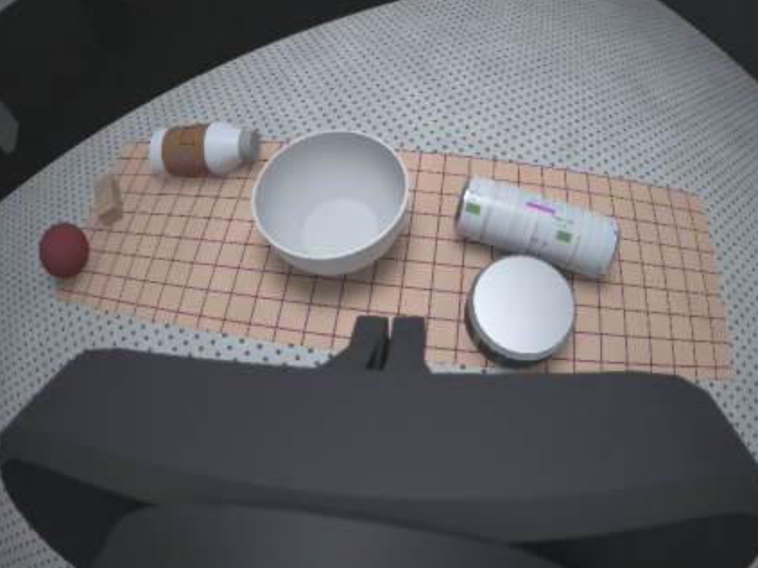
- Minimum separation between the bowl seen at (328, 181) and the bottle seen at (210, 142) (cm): 5.6 centimeters
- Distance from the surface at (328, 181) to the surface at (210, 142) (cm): 12.2 centimeters
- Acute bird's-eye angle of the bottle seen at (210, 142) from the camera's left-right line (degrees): 3 degrees
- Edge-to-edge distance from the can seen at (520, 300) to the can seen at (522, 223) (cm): 0.5 centimeters
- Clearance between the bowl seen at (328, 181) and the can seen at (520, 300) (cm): 6.7 centimeters
